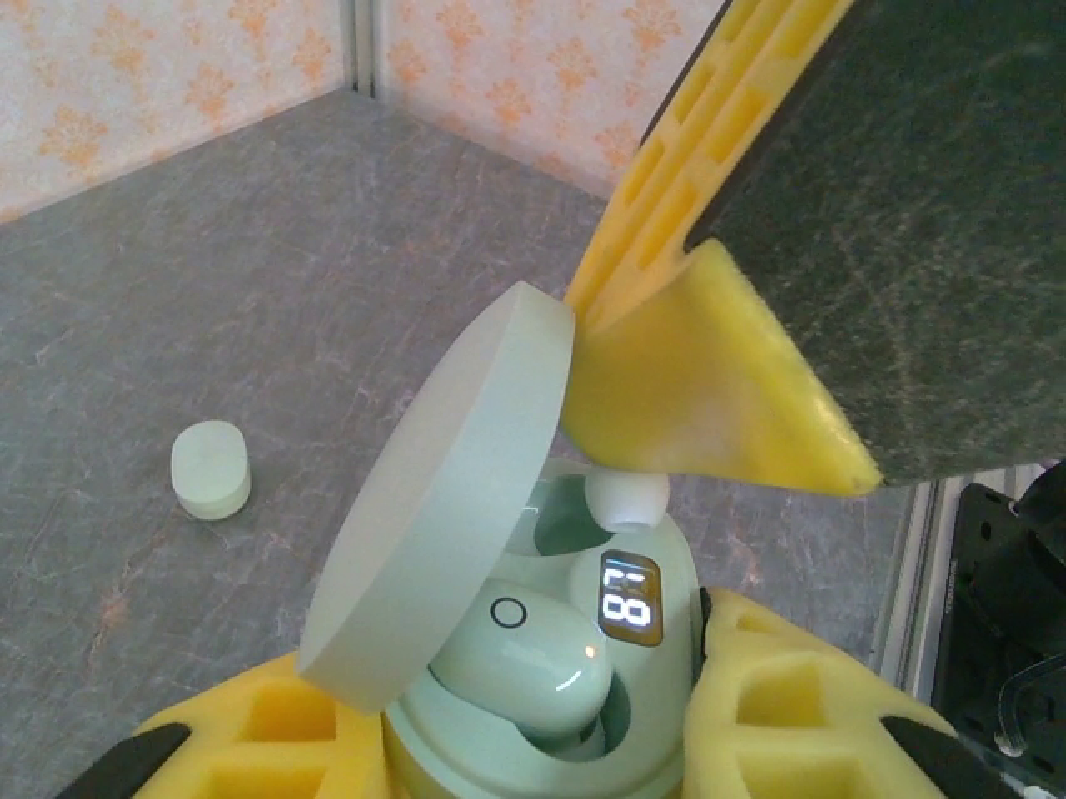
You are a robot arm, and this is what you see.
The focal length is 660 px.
Is the closed mint oval case at pixel <210, 470> too wide to grasp if the fingers open to 0.02 m? True or false?
True
Pick the closed mint oval case at pixel <210, 470> as your reference: is the pale mint charging case at pixel <640, 708> to the left or to the right in the frame?
Right
To reach where the pale mint charging case at pixel <640, 708> sits, must the closed mint oval case at pixel <210, 470> move closer to the camera or farther from the camera?
Closer
